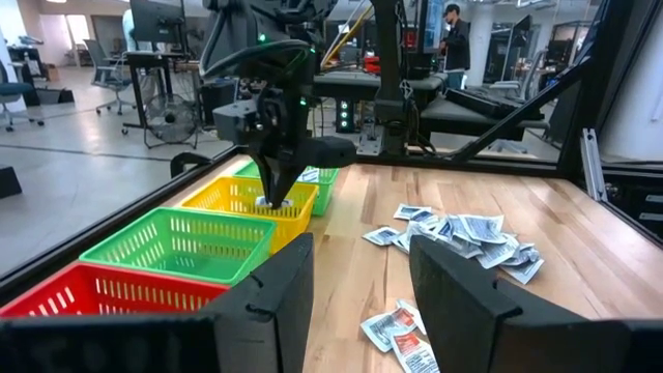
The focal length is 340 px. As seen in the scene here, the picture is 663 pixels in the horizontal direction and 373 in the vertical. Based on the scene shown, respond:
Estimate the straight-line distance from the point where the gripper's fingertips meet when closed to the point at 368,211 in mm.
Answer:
430

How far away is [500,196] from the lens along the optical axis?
61.5 centimetres

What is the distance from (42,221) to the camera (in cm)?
204.2

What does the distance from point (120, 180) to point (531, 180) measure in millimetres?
2890

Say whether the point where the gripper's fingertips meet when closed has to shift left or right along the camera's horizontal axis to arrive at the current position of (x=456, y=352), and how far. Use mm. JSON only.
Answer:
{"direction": "right", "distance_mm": 18}

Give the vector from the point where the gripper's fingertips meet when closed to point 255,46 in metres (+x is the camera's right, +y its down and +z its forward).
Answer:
(-0.082, -0.148, 0.192)

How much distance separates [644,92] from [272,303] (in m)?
4.909

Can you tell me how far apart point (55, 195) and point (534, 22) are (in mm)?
4781

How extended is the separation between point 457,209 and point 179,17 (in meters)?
3.997

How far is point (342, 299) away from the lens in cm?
34.3

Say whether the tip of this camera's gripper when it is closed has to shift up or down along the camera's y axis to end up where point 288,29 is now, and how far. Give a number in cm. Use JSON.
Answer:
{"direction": "up", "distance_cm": 18.4}

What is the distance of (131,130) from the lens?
13.410 ft

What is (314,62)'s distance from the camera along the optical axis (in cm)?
36.5

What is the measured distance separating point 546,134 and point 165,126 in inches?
139.52

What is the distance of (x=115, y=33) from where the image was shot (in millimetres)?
4330

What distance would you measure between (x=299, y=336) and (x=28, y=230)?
2.576 metres

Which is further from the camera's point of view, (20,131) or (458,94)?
(20,131)

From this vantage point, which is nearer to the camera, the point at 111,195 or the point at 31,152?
the point at 111,195

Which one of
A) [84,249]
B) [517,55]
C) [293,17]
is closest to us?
[293,17]

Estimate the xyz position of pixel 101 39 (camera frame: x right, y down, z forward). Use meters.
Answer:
(-3.034, -1.939, 4.309)

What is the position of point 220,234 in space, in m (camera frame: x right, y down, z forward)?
(-0.133, 0.053, 0.388)

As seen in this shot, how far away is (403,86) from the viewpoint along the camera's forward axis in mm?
678

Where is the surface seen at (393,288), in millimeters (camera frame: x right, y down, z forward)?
(63, 107, 361)

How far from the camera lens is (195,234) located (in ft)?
1.291

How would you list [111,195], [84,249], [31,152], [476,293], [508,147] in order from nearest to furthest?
[476,293] < [84,249] < [508,147] < [111,195] < [31,152]

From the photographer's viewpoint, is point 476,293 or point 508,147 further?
point 508,147

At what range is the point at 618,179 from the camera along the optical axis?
0.677 meters
